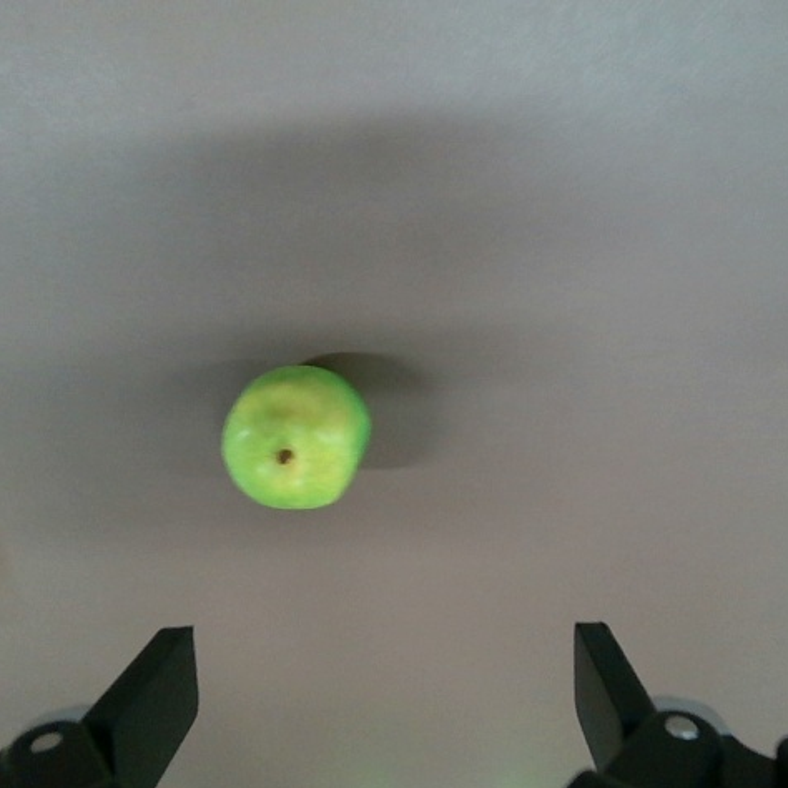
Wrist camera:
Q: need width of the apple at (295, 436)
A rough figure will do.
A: 8cm.
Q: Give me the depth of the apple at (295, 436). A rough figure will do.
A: 34cm.
